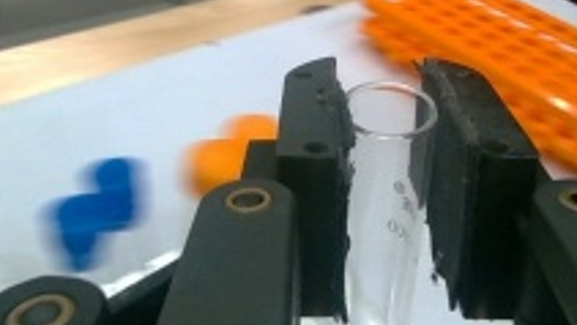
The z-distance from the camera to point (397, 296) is 0.099m.
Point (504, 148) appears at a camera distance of 0.082m.
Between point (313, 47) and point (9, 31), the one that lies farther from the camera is point (9, 31).
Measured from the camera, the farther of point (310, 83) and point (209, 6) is point (209, 6).
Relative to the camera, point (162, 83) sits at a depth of 0.448m.
